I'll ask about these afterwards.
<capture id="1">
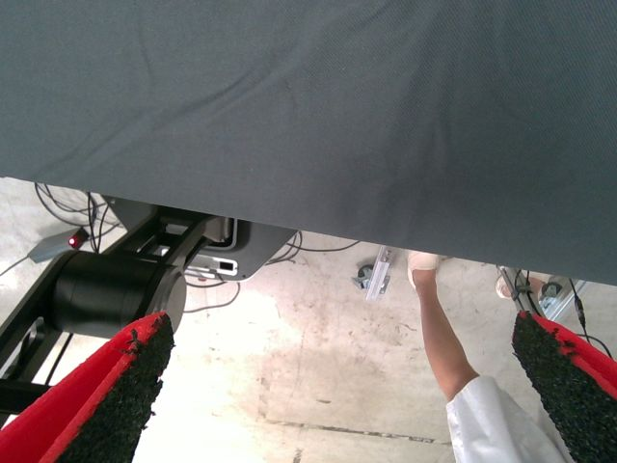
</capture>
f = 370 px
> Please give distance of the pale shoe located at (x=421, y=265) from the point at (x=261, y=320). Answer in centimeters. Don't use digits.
seventy-two centimetres
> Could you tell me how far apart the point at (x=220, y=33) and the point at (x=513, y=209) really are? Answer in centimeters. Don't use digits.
twenty centimetres
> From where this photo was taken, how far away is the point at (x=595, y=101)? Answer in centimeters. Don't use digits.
twenty centimetres
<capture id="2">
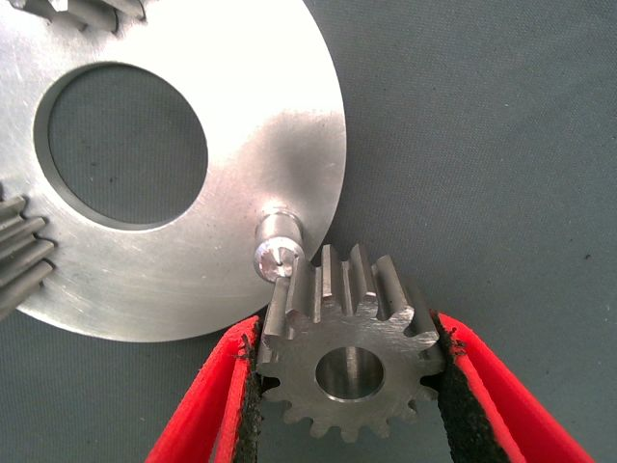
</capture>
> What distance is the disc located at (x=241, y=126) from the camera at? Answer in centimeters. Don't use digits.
twelve centimetres
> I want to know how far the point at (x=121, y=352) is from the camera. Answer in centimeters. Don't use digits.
fifteen centimetres
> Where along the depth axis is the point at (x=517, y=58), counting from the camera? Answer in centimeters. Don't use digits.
twelve centimetres
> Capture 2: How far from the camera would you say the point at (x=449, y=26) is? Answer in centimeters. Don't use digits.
twelve centimetres
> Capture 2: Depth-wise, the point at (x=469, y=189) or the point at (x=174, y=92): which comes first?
the point at (x=174, y=92)
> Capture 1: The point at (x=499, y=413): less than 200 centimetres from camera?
yes
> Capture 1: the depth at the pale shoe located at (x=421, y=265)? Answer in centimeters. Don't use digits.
one hundred thirty-one centimetres
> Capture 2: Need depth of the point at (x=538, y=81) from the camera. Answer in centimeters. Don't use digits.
twelve centimetres
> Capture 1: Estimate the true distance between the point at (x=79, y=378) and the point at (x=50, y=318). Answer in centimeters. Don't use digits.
fifty-five centimetres
